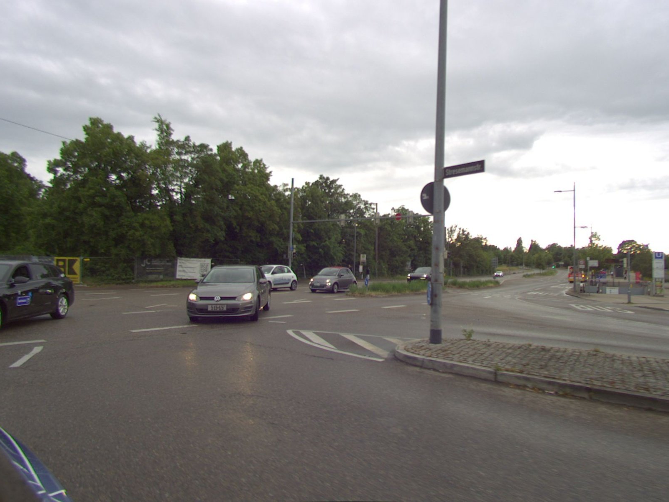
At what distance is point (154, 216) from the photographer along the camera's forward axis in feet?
102

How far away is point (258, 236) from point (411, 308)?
26.6m

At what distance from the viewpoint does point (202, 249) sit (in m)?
40.4

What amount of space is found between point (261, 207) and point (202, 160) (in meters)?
6.66

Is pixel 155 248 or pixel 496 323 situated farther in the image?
pixel 155 248

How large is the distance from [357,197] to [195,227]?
3463 centimetres

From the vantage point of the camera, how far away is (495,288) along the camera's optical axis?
4164cm

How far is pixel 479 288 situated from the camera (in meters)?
37.3

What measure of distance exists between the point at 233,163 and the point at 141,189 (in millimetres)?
14483

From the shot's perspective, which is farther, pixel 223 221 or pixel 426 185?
pixel 223 221

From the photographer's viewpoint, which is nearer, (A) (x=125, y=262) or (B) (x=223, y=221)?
(A) (x=125, y=262)

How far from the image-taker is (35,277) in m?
9.67

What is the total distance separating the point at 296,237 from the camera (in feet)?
146

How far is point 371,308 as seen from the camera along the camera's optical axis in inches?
568

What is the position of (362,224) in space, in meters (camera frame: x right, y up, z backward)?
(4.56, 4.06, -65.97)

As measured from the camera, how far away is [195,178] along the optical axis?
111 ft

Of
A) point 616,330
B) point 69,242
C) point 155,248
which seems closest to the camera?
point 616,330

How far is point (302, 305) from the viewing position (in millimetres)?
15282

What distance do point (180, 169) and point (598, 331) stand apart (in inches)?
1156

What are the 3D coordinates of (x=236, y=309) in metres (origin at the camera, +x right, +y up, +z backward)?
(-2.48, -1.44, -10.75)

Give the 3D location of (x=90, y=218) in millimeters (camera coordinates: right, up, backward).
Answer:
(-17382, 2297, -30634)

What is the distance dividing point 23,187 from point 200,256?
63.9 ft

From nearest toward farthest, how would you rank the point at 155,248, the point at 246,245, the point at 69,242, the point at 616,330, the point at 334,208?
the point at 616,330
the point at 155,248
the point at 69,242
the point at 246,245
the point at 334,208
